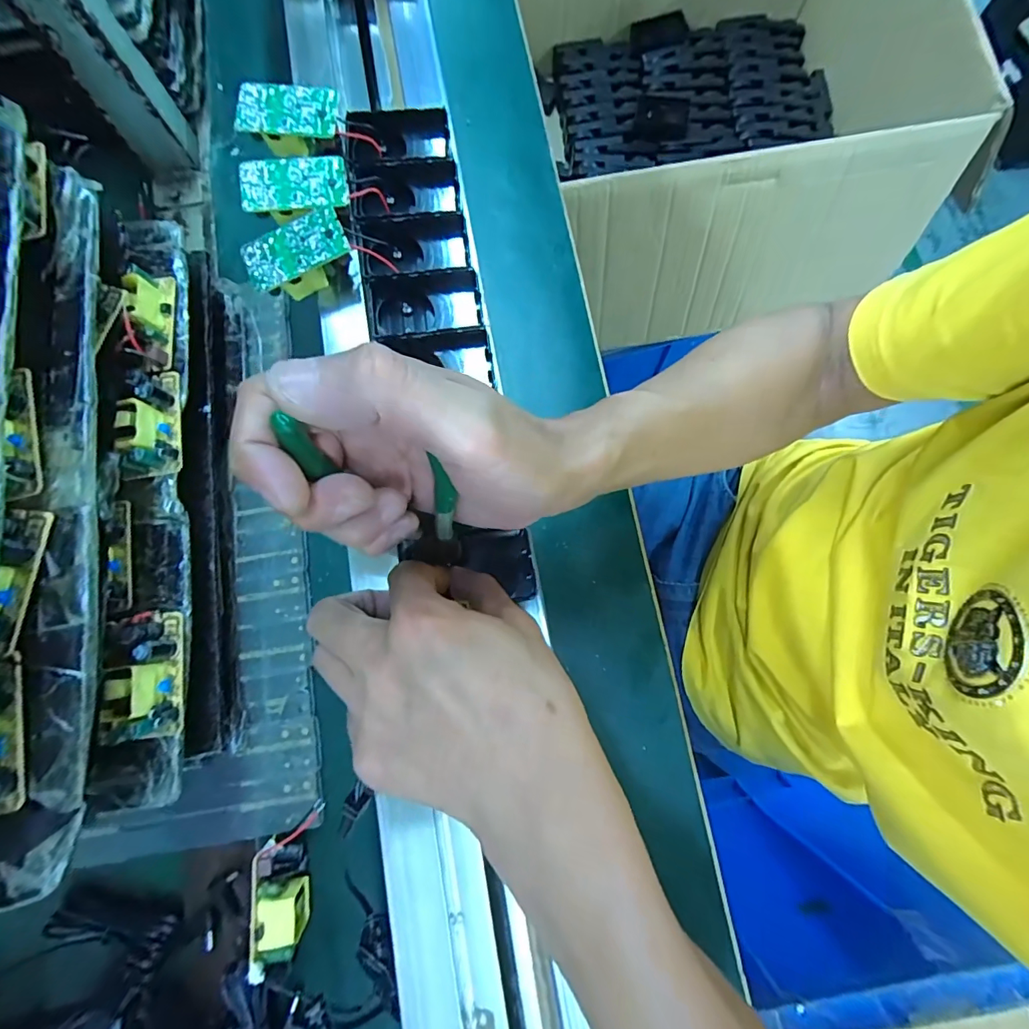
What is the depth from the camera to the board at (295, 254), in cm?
29.4
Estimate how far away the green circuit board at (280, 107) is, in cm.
30.6
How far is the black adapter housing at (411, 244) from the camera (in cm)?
31.4
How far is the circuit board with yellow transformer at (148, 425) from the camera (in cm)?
27.0
